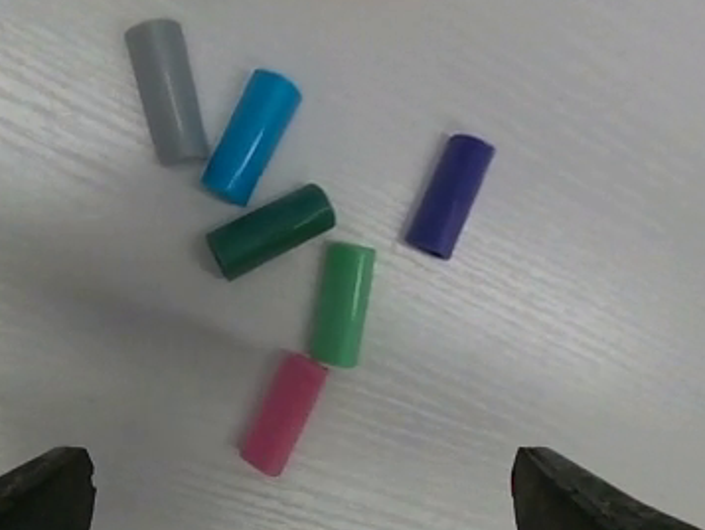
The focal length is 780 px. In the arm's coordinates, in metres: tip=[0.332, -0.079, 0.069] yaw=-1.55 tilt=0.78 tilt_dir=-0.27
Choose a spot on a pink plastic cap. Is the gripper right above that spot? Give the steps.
Pink plastic cap: at (289, 404)
Spot straight below the gripper: (256, 413)
Offset right in the image ≈ 0.008 m
Offset up in the image ≈ 0.002 m
Image right, in the arm's axes = (cos(yaw), sin(yaw)) = (cos(-1.55), sin(-1.55)) = (0.021, -1.000)
Image up, in the arm's axes = (-sin(yaw), cos(yaw)) = (1.000, 0.021)
Move = offset right × image right + offset up × image up = 0.008 × (0.021, -1.000) + 0.002 × (1.000, 0.021) = (0.002, -0.008) m
Target = tip + move = (0.332, -0.079) + (0.002, -0.008) = (0.334, -0.087) m
Length of the move = √(0.002² + (-0.008)²) = 0.008 m
Lined up (within 0.02 m)? 0.008 < 0.02, so yes
